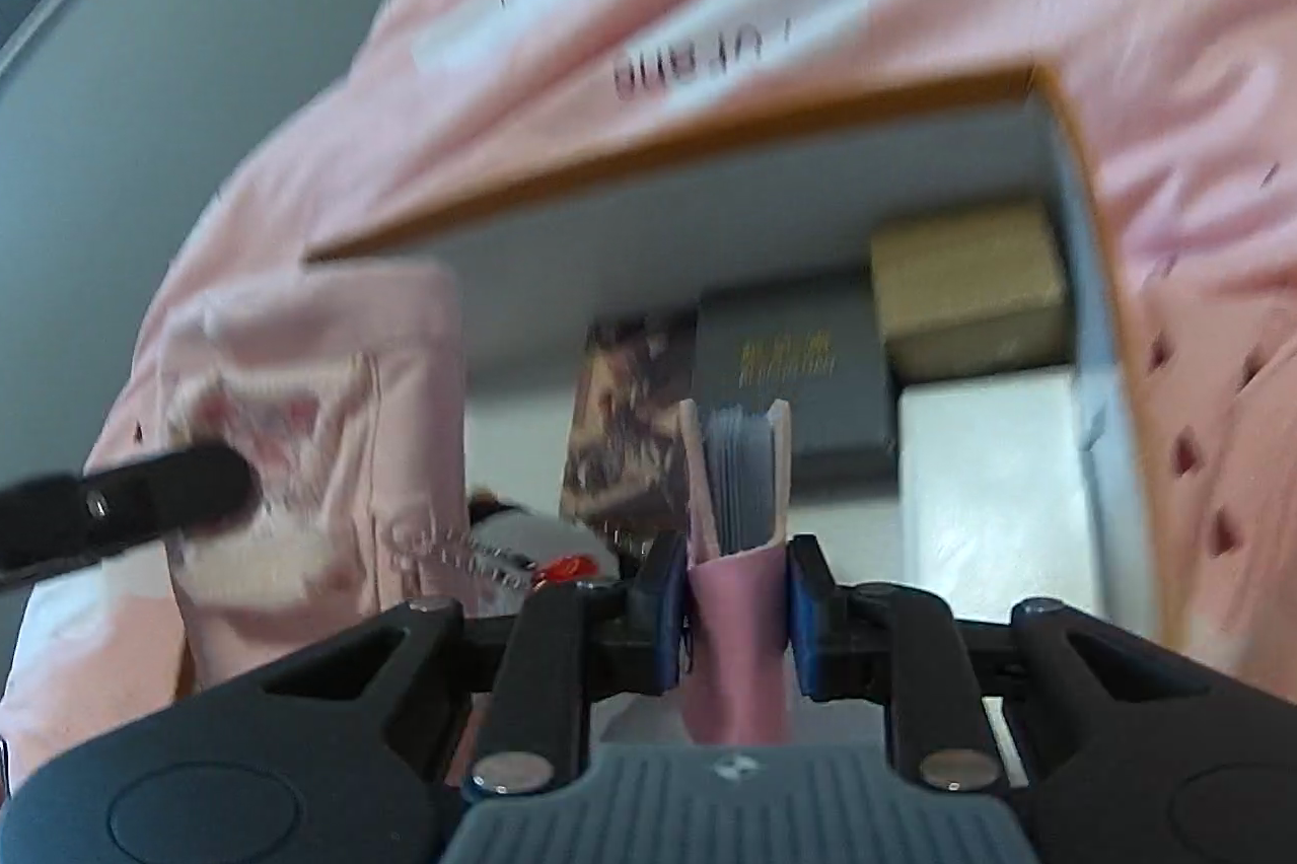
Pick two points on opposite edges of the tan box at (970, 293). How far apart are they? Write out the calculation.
Real size ≈ 5.3 cm
Opposite edges: (959, 212), (982, 373)
Size in the image = √((982 - 959)² + (373 - 212)²) = 163 px
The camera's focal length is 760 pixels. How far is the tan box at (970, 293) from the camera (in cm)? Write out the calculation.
Depth = focal length × real size / size in the image = 760 × 5.3 / 163 = 24.7 cm
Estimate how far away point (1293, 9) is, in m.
0.246
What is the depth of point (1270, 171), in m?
0.236
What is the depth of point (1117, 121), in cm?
26.9
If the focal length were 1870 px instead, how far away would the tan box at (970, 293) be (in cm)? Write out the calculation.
Depth = focal length × real size / size in the image = 1870 × 5.3 / 163 = 60.8 cm
